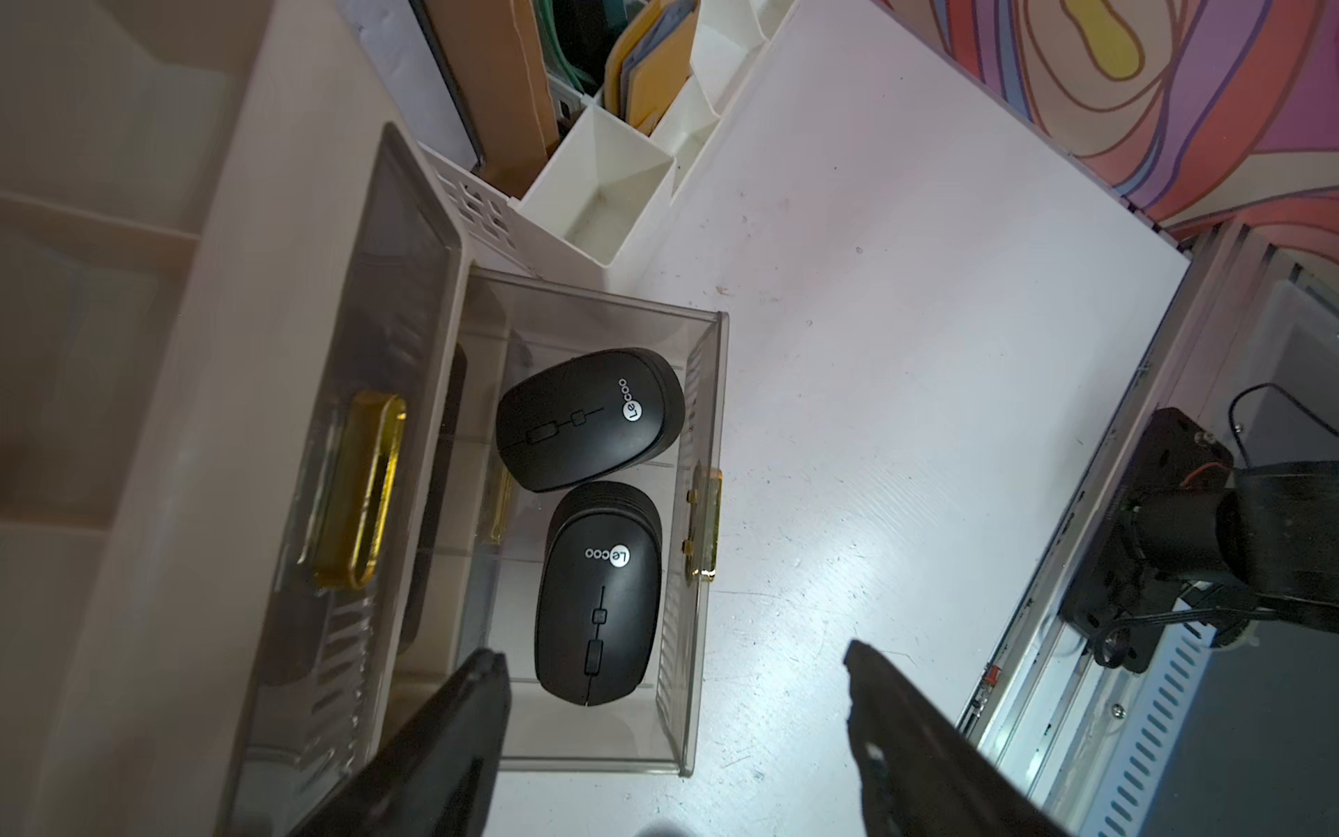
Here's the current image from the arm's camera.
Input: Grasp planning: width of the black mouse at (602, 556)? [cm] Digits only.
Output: 5.8
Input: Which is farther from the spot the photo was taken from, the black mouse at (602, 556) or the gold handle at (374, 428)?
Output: black mouse
